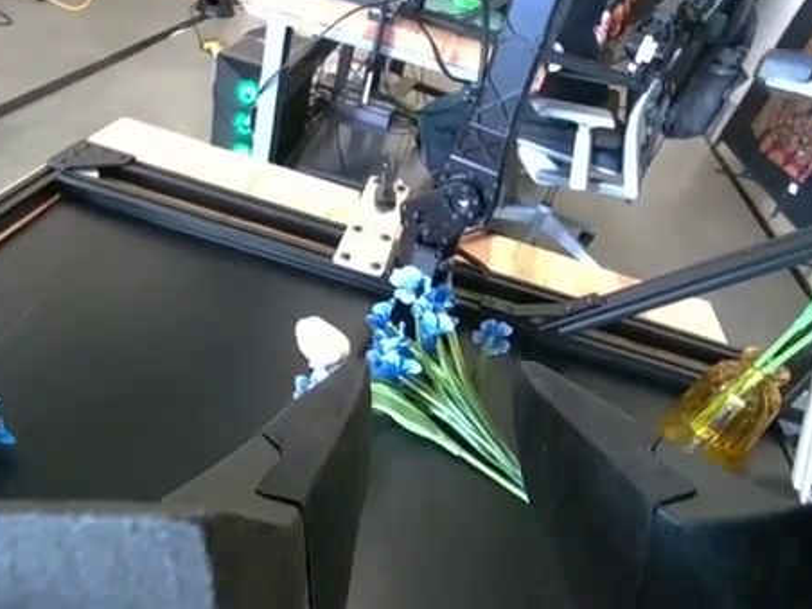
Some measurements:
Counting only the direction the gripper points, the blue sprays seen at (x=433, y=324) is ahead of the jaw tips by 33 centimetres.
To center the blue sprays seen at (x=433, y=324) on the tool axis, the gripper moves 2 centimetres right and 13 centimetres down.
